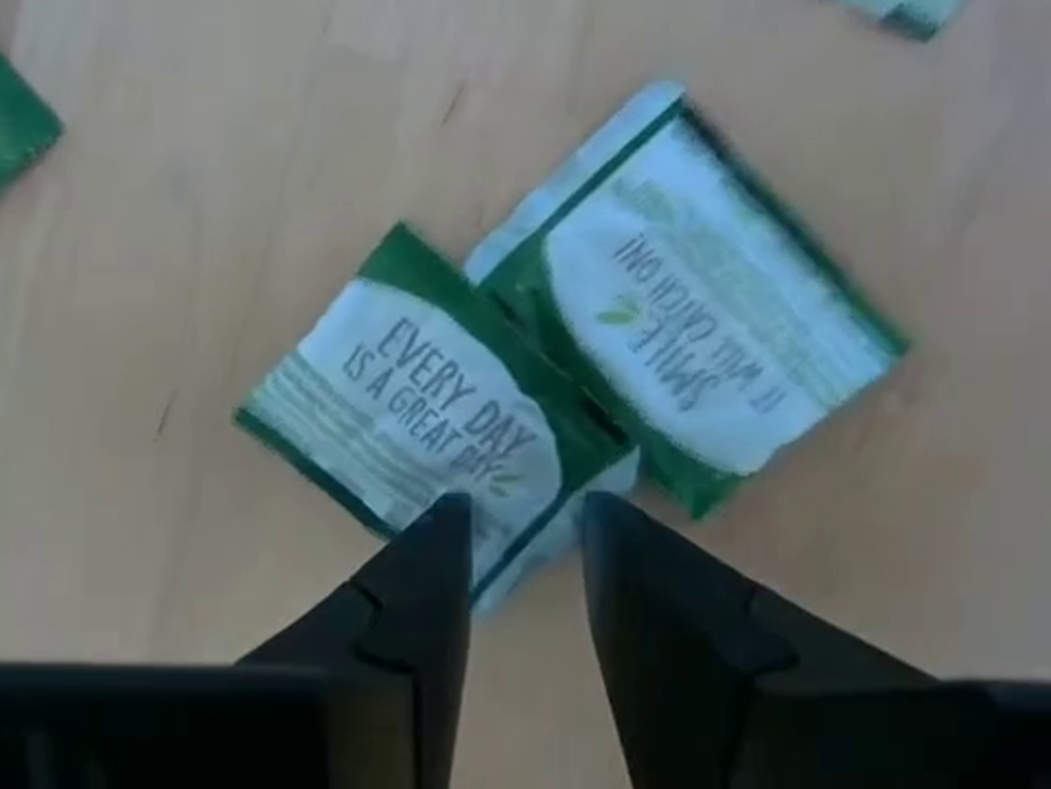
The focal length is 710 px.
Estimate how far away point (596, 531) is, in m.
0.10
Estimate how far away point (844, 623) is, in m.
0.11
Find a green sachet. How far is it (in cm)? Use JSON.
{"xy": [417, 408], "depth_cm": 10.5}
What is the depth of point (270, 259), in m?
0.11
